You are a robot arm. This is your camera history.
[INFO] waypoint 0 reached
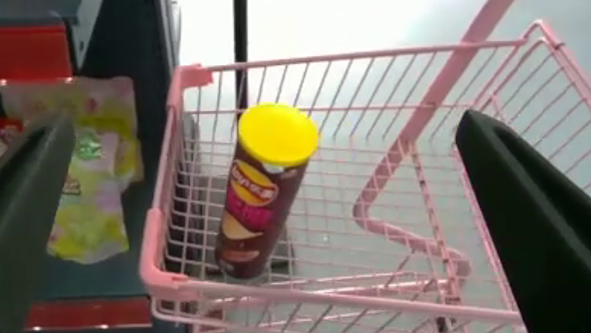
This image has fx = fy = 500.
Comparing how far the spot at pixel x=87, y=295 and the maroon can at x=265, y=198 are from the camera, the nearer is the maroon can at x=265, y=198.
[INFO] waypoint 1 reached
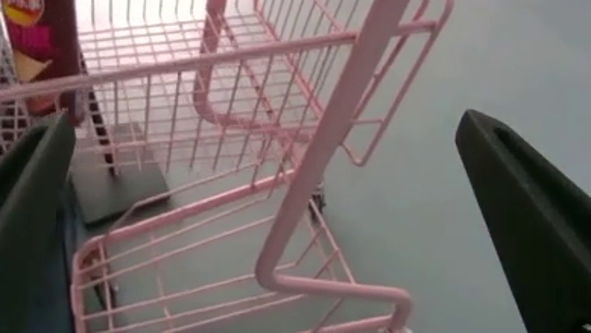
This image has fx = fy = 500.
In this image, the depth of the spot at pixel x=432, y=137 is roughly 148 cm.
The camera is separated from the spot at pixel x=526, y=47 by 183 cm.
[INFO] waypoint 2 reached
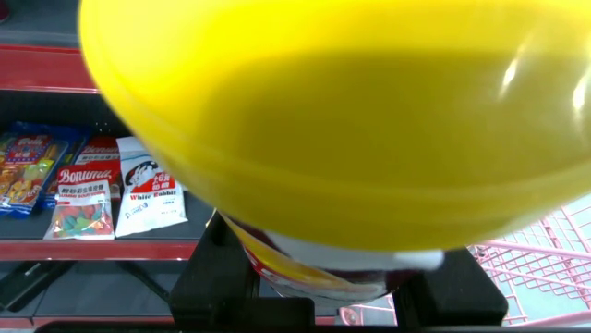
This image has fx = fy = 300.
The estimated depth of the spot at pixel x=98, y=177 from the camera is 63 cm.
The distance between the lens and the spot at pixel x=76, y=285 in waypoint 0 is 63 cm.
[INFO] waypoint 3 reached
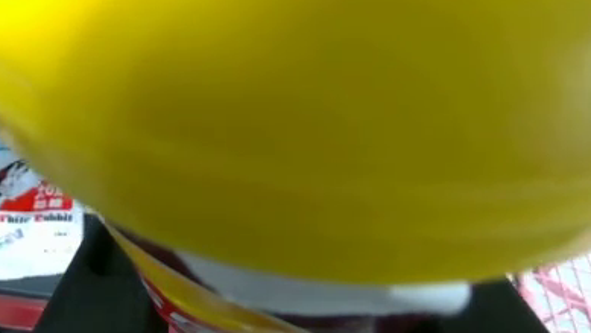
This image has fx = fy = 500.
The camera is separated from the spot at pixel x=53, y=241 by 56 cm.
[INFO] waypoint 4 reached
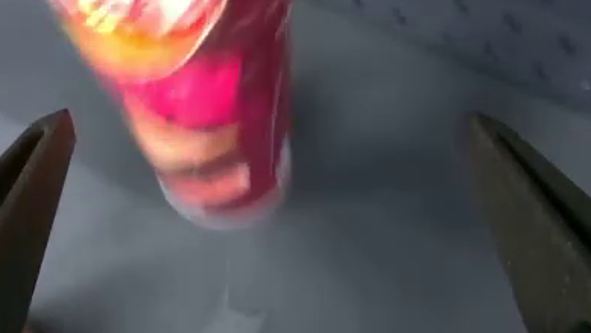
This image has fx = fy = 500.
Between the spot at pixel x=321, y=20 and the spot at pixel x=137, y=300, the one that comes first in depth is the spot at pixel x=137, y=300.
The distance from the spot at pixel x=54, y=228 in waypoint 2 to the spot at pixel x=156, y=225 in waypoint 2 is 19 cm.
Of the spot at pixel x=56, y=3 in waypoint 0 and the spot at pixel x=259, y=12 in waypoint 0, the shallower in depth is the spot at pixel x=56, y=3 in waypoint 0.
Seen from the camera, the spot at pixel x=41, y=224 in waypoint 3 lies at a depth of 57 cm.
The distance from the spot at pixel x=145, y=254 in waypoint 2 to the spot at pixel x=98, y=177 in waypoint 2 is 19 cm.
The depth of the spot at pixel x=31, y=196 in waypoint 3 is 57 cm.
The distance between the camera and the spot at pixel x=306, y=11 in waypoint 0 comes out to 212 cm.
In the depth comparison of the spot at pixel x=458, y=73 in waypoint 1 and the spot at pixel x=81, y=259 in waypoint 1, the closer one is the spot at pixel x=81, y=259 in waypoint 1.
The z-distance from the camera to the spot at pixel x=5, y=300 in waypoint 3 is 54 cm.
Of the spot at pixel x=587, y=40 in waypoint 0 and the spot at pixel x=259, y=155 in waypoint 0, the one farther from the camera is the spot at pixel x=587, y=40 in waypoint 0.
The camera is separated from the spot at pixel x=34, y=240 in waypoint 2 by 59 cm.
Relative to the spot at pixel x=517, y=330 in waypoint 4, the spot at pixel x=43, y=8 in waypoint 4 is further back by 5 cm.
